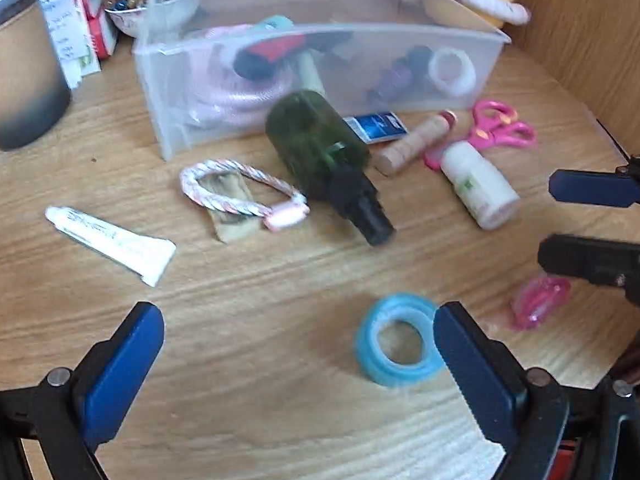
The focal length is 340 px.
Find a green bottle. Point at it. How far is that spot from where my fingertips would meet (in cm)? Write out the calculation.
Where the fingertips would meet: pixel (298, 299), depth ≈ 13.1 cm
Green bottle: pixel (316, 143), depth ≈ 17.1 cm
Ahead = object depth − fingertip depth = 17.1 − 13.1 = 4.0 cm
Right of the fingertips ≈ 0.9 cm
Down from the fingertips ≈ -6.9 cm
Straight-line distance = √(ahead² + right² + down²) = √(4.0² + 0.9² + (-6.9)²) = 8.0 cm
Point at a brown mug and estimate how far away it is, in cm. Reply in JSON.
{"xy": [24, 63], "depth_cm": 16.9}
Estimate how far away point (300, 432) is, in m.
0.12
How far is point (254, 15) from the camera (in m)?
0.29
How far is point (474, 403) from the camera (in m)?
0.07
